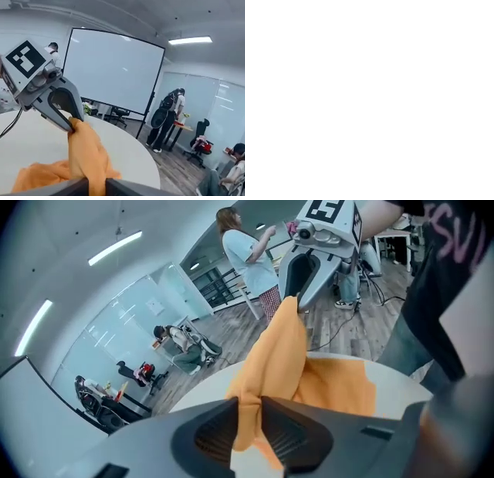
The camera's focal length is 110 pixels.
Depth reading at the point at (x=70, y=73)?
=> It's roughly 1.30 meters from the lens.
Along the viewing direction, how far away is the point at (x=145, y=165)?
=> It's about 0.44 meters away.
What's the z-distance of the point at (x=14, y=128) from the camera?
=> Roughly 0.35 meters.
